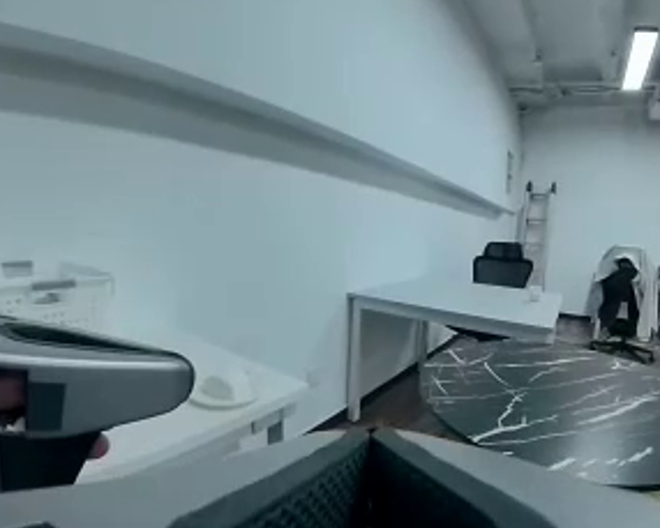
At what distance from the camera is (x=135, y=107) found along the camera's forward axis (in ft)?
2.916

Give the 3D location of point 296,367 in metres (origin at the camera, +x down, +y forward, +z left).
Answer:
(0.467, 1.540, 0.155)

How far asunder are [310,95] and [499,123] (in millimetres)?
3093

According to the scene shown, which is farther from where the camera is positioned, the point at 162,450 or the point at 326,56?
the point at 326,56

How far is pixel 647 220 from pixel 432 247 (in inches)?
133.82

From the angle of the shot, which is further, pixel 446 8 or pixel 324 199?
pixel 446 8

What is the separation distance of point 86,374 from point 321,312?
1.541 meters

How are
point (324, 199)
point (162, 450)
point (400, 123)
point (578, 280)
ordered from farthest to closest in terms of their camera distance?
1. point (578, 280)
2. point (400, 123)
3. point (324, 199)
4. point (162, 450)

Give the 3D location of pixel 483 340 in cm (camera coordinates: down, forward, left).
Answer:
(56.7, 234.8, -110.9)

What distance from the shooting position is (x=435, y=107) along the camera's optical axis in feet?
6.795

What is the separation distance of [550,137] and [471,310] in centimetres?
419.7

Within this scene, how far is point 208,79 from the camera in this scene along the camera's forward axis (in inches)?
35.35

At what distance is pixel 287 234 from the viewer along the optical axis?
1.422 metres

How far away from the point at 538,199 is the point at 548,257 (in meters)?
0.836

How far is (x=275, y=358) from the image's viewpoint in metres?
1.436

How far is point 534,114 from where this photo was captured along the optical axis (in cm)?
430.2

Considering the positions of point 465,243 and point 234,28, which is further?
point 465,243

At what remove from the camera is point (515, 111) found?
4.147 meters

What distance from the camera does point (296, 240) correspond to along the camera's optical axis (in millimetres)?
1464

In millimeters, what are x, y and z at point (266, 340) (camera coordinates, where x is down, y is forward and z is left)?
(306, 1390, 258)

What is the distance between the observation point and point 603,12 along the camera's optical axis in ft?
7.054

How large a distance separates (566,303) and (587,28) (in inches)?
135.11

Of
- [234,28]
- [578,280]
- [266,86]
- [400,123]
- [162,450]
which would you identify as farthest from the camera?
[578,280]
